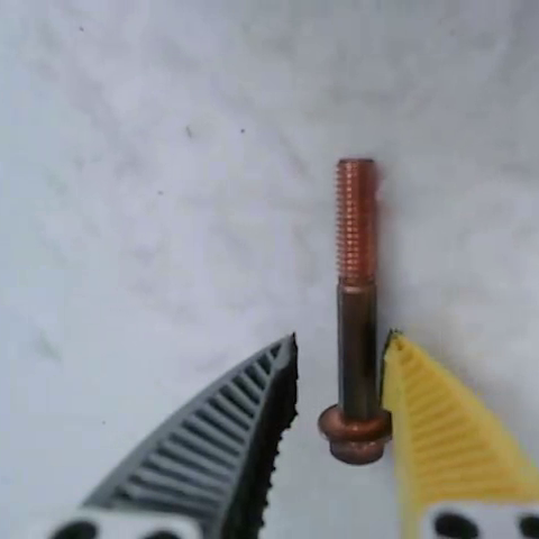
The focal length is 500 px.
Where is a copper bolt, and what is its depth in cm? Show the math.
Location: (356, 304)
Endpoints: (354, 158), (354, 463)
Size in the image = 463 − 158 = 305 px
Physical size ≈ 7.5 cm
Distance from the camera = focal length × physical size / size in the image = 500 × 7.5 / 305 = 12.3 cm
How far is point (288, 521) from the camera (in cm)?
17.0
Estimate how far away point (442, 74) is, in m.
0.107
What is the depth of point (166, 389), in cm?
17.9
